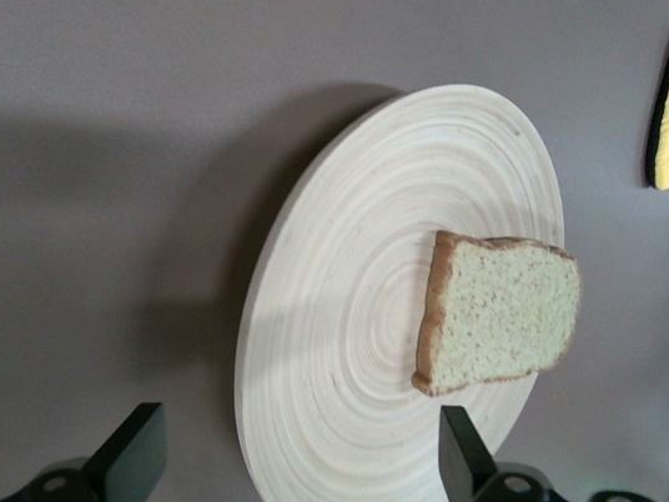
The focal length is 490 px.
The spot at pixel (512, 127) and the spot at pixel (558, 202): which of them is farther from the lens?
The spot at pixel (558, 202).
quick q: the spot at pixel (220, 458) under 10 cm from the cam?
No.
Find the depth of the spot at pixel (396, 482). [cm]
Around 34.5 cm.
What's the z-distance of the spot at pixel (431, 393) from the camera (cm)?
Around 34.4 cm.
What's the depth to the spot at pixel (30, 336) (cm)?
Around 20.3 cm.
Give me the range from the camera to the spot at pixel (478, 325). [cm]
Around 35.5 cm.
